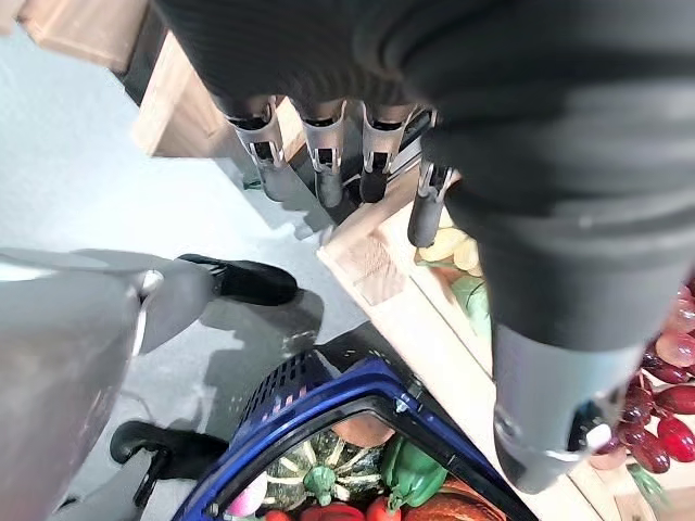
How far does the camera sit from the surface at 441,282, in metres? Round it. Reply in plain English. The surface at 441,282 appears at a camera distance of 0.22 m.
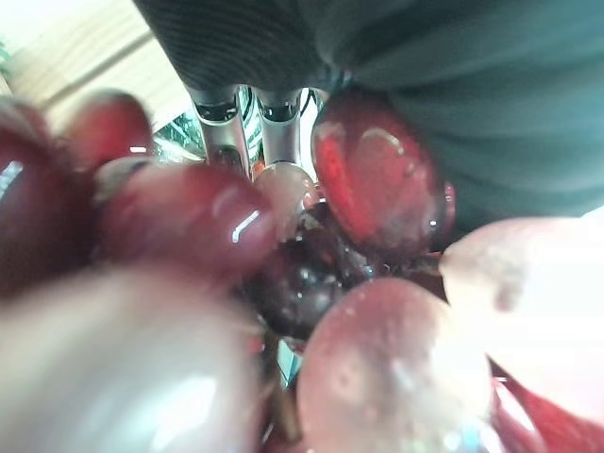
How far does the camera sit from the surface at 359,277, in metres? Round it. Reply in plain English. The surface at 359,277 appears at a camera distance of 0.07 m.
